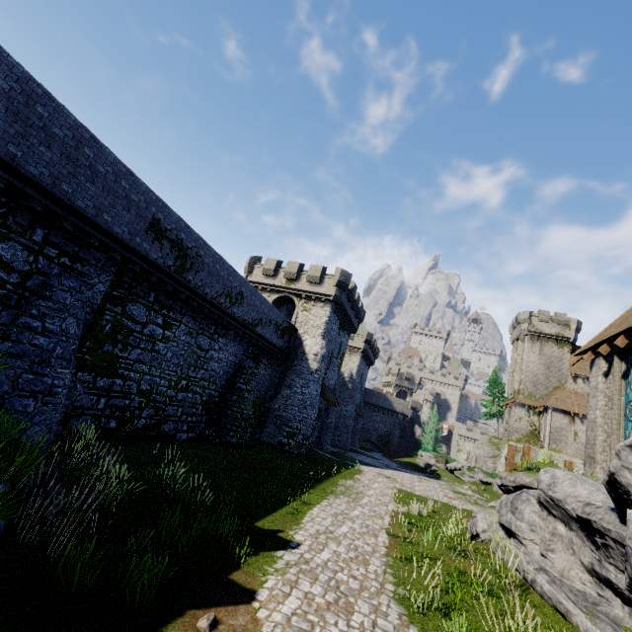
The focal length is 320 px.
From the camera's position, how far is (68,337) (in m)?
10.7

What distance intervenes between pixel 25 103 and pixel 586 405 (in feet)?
191

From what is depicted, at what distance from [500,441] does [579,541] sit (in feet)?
157

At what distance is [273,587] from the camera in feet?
22.0

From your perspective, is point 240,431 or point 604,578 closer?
point 604,578

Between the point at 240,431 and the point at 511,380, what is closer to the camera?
the point at 240,431

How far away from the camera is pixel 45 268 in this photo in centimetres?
1060

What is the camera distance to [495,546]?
449 inches

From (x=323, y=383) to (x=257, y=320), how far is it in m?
11.5

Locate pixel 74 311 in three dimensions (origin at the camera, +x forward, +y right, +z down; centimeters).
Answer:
(1098, -839, -15)

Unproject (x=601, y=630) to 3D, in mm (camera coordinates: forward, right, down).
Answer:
(7164, 6481, 7130)

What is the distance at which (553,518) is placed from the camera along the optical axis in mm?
10398

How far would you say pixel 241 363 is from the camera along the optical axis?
22562 millimetres

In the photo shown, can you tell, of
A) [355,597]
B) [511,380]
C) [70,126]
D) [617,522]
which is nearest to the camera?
[355,597]

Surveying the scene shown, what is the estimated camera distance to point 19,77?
28.7 ft

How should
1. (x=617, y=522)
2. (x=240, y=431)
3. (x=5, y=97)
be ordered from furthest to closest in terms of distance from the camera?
(x=240, y=431) → (x=5, y=97) → (x=617, y=522)

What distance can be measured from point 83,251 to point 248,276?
2212cm

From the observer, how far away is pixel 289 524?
34.5 feet

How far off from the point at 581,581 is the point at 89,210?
1895 centimetres

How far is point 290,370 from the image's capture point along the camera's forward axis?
28.9m

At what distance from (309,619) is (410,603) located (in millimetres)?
3126

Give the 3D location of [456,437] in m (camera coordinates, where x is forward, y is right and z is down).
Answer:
(72.69, 32.37, 28.05)

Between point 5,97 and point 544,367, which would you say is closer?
point 5,97
